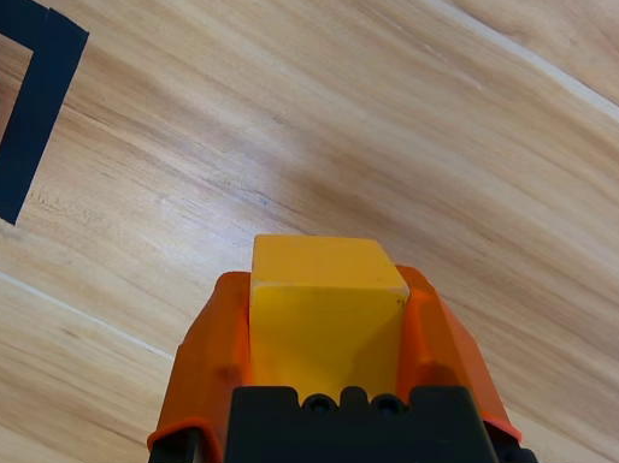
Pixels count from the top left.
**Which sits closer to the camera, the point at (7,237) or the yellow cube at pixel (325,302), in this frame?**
Of the two, the point at (7,237) and the yellow cube at pixel (325,302), the one nearest the camera is the yellow cube at pixel (325,302).

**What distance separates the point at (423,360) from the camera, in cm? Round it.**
The estimated depth of the point at (423,360) from the camera is 10 cm.

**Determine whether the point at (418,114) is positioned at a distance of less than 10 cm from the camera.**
Nope

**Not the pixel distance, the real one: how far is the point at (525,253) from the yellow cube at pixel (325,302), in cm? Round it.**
Between the point at (525,253) and the yellow cube at pixel (325,302), the distance is 16 cm.

